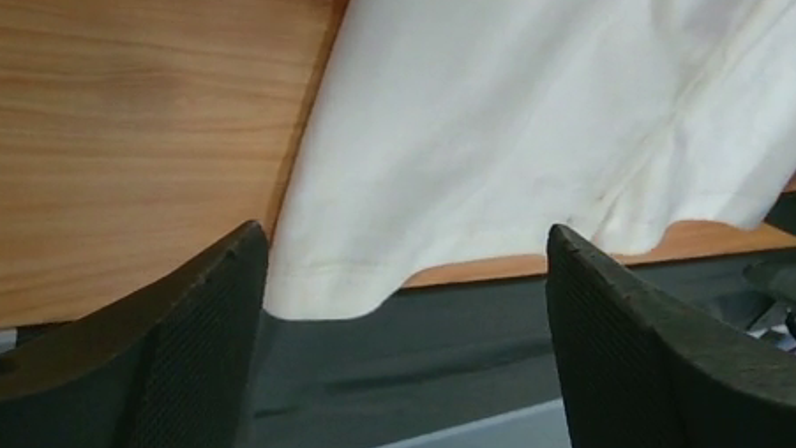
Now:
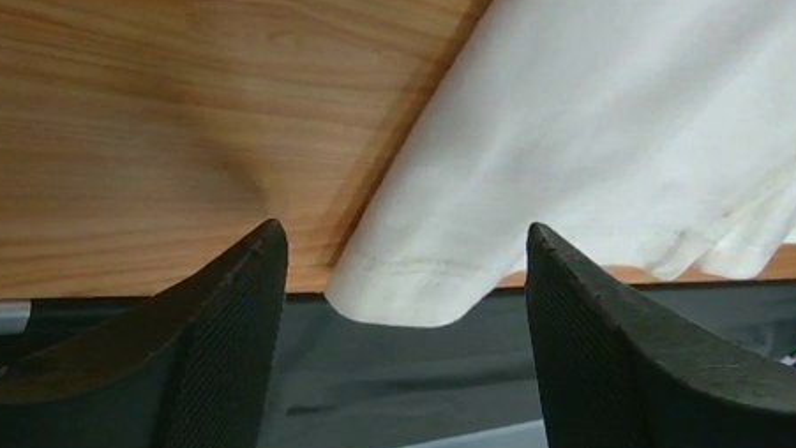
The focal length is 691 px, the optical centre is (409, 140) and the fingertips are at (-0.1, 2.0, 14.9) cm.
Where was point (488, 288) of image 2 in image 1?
[397, 282]
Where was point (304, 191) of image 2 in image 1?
[222, 216]
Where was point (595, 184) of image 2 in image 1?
[461, 184]
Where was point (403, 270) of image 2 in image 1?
[315, 272]
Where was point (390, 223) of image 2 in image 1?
[294, 234]
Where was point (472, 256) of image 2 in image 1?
[371, 255]
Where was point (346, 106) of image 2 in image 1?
[240, 145]
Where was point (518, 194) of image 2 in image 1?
[399, 199]
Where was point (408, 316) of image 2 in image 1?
[328, 311]
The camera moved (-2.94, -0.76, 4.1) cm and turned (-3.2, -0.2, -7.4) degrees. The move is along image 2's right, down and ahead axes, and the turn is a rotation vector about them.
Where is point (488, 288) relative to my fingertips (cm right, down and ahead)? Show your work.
Same point in image 1: (397, 282)
Lens distortion: small
Corrected for the turn = (397, 282) rotated by (3.2, 0.2, 7.4) degrees = (384, 240)
Parallax in x = 384 - 488 = -104 px
Pixels from centre = 384 - 409 = -25 px
Depth = (focal length · move right - pixels from centre · move ahead) / parallax = (691 · (-2.94) - (-25) · 4.1) / (-104) = (-2031.54 - (-102.5)) / (-104) = -1929.04 / (-104) = 18.5 cm
Right of the camera = (x - centre x) · depth / focal length = (488 - 409) · 18.5 / 691 = 2.1 cm
Down from the camera = (y - centre y) · depth / focal length = (288 - 140) · 18.5 / 691 = 4.0 cm
Offset = (right, down, depth) - fingertips = (2.1, 4.0, 18.5) - (-0.1, 2.0, 14.9) = (2.2, 2.0, 3.6) cm
If I closed now, would that point be between the fingertips? no
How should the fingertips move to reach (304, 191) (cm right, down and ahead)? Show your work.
Same point in image 1: (222, 216)
Lens distortion: small
Corrected for the turn = (222, 216) rotated by (3.2, 0.2, 7.4) degrees = (220, 153)
Parallax in x = 220 - 304 = -84 px
Pixels from centre = 220 - 409 = -189 px
Depth = (focal length · move right - pixels from centre · move ahead) / parallax = (691 · (-2.94) - (-189) · 4.1) / (-84) = (-2031.54 - (-774.9)) / (-84) = -1256.64 / (-84) = 15.0 cm
Right of the camera = (x - centre x) · depth / focal length = (304 - 409) · 15.0 / 691 = -2.3 cm
Down from the camera = (y - centre y) · depth / focal length = (191 - 140) · 15.0 / 691 = 1.1 cm
Offset = (right, down, depth) - fingertips = (-2.3, 1.1, 15.0) - (-0.1, 2.0, 14.9) = (-2.2, -0.9, 0.1) cm
If I closed now, would that point be between the fingertips? maybe
